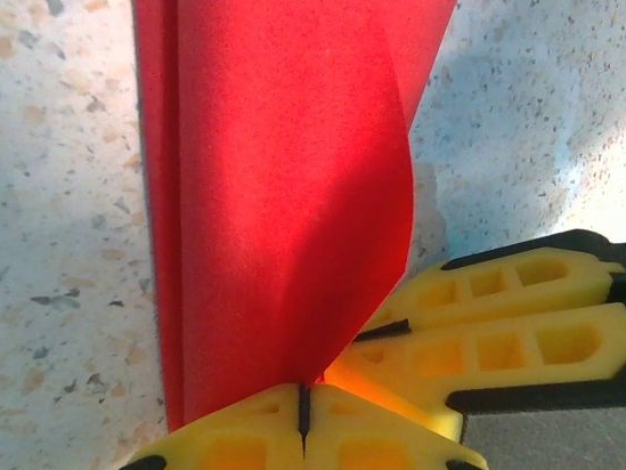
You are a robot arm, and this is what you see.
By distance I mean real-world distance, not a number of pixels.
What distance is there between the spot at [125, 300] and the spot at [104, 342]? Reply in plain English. Taking depth into account, the spot at [125, 300] and the spot at [104, 342] are 0.3 inches apart.
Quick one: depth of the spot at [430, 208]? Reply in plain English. Seen from the camera, the spot at [430, 208] lies at a depth of 4.8 inches.
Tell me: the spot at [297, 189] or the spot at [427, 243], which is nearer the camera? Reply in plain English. The spot at [297, 189] and the spot at [427, 243] differ in depth, and the closer of them is the spot at [297, 189].
